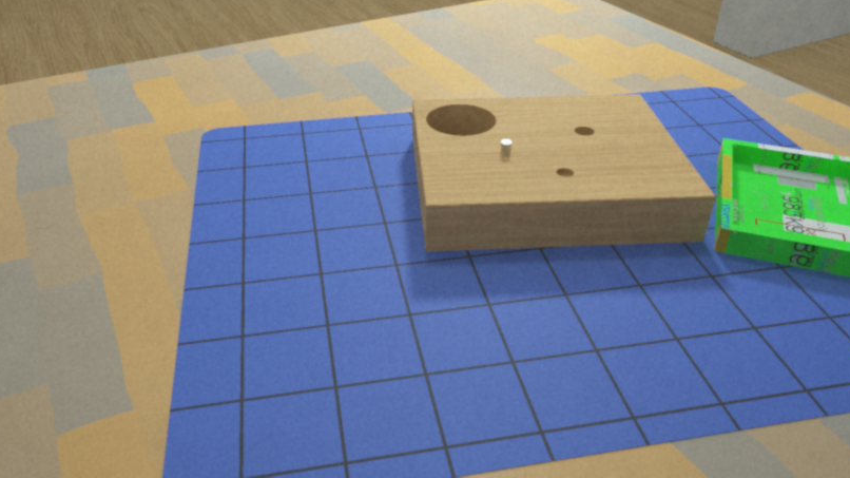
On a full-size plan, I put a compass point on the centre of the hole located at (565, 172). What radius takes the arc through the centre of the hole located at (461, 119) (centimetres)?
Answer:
7.5 cm.
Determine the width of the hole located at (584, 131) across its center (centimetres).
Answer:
1.1 cm.
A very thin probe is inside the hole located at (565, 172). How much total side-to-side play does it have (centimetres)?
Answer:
0.9 cm.
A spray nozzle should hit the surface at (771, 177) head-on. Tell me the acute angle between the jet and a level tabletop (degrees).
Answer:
90°.
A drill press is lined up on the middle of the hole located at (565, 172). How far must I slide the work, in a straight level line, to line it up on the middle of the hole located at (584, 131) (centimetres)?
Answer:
4.7 cm.
